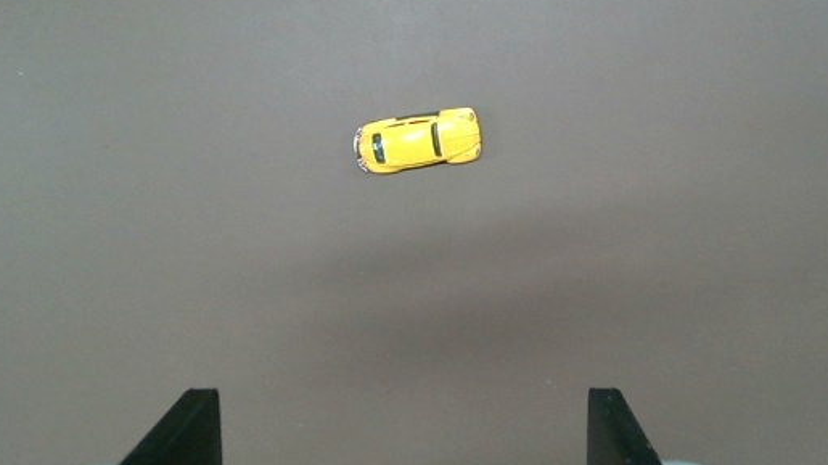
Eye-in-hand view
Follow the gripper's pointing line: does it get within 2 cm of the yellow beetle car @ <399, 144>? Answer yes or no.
no

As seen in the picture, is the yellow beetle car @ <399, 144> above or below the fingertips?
above

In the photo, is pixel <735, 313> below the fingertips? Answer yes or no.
no

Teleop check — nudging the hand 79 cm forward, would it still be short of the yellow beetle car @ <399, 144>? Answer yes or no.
no

